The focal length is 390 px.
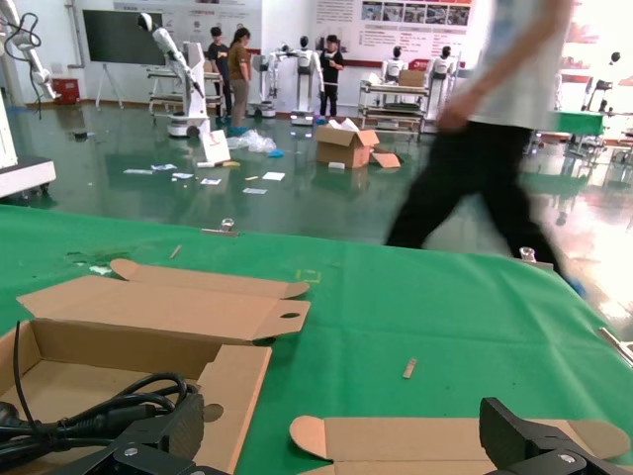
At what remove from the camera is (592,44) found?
4622mm

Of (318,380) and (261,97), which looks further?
(261,97)

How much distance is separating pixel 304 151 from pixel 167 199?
2107mm

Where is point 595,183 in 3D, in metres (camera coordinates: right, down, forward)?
(2.936, -0.599, 4.058)

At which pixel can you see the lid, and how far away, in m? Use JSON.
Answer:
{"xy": [455, 439], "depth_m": 0.359}

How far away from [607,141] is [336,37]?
386.2 centimetres

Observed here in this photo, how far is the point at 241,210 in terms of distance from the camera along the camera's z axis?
294.9cm

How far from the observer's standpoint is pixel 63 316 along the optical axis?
0.398m

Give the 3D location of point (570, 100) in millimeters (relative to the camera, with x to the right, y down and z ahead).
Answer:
(3157, -1753, 4810)

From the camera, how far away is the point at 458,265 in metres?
0.694

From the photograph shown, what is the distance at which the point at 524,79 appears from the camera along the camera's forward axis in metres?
1.118

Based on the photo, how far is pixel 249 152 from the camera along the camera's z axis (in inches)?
178.56

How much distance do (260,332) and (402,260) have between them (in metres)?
0.358

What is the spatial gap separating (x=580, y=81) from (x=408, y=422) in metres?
5.794

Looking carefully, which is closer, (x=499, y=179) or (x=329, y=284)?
(x=329, y=284)

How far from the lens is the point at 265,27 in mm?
5820

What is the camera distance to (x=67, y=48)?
5536mm

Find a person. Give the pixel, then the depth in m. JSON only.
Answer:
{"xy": [495, 148], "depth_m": 1.210}

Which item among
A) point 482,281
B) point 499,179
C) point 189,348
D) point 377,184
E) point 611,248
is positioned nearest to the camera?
point 189,348
